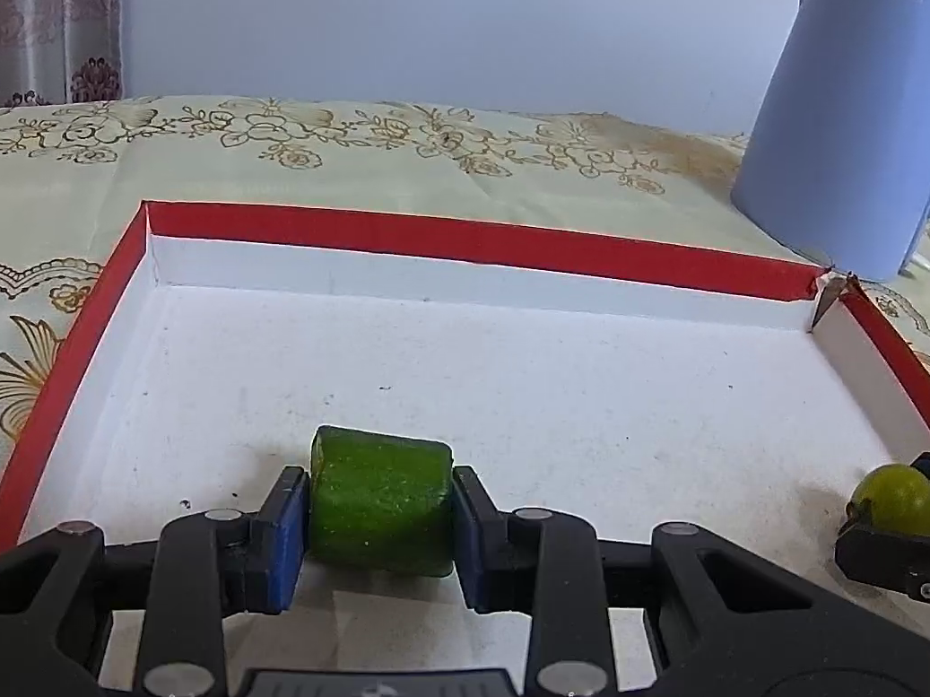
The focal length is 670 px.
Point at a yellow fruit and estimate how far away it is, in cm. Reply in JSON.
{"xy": [893, 496], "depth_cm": 16.5}
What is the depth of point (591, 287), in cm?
26.4
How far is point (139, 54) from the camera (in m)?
1.099
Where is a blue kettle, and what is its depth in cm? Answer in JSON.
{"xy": [843, 180], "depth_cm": 35.8}
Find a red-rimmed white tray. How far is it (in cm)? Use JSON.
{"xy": [624, 383], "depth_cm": 24.2}
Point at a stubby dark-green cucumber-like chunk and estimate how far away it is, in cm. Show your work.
Location: (380, 488)
Edges: (378, 569), (387, 434)
Apparent span = √((387 − 378)² + (569 − 434)²) = 135 px
True span ≈ 3.0 cm
Depth = focal length × true span / apparent span = 670 × 3.0 / 135 = 14.9 cm
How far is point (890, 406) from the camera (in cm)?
23.4
